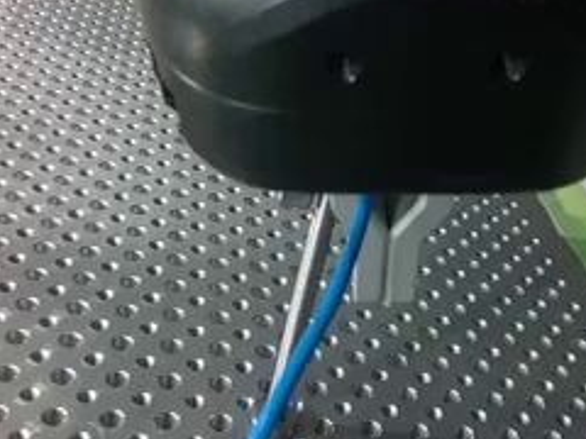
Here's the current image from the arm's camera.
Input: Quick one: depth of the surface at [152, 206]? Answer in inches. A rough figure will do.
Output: 16in or so.
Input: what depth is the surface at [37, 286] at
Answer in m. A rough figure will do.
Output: It's 0.33m away.
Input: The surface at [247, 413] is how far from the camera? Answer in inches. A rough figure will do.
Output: I'd estimate 11in.
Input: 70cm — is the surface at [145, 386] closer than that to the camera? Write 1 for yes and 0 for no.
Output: 1
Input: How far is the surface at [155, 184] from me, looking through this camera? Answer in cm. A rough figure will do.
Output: 41cm from the camera.
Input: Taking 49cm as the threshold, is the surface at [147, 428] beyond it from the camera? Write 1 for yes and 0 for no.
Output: 0
